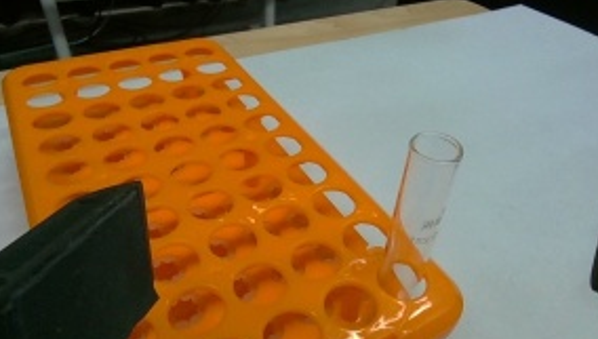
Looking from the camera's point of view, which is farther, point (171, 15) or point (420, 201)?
point (171, 15)

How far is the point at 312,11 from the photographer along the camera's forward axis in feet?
7.32

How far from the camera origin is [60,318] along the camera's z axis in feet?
0.21

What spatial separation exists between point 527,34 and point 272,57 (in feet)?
0.94

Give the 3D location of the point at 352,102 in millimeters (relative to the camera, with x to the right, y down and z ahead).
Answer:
(42, -52, 354)

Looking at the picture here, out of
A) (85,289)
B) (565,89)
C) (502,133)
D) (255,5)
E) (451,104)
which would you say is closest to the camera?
(85,289)

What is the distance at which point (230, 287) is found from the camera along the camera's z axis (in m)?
0.16

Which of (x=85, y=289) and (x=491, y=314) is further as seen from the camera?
(x=491, y=314)

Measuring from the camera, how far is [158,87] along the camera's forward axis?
0.26 meters

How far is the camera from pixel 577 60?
0.44 metres

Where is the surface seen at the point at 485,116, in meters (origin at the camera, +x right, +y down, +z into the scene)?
(0.145, -0.041, 0.348)

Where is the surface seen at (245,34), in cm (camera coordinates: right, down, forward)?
(-5.6, -14.2, 49.1)

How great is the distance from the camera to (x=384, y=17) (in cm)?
55.2

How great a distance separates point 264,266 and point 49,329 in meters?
0.11

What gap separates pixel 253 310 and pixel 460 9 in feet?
1.85

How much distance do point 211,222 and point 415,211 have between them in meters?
0.08

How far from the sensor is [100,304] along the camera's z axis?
73 mm

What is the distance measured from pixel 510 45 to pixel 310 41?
20.8 cm

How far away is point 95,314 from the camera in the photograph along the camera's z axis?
7.2cm

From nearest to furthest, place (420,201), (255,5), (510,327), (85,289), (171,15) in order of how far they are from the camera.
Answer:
(85,289), (420,201), (510,327), (171,15), (255,5)

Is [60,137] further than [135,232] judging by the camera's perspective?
Yes

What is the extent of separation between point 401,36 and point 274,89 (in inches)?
6.81

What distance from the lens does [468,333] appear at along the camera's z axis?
0.20 metres
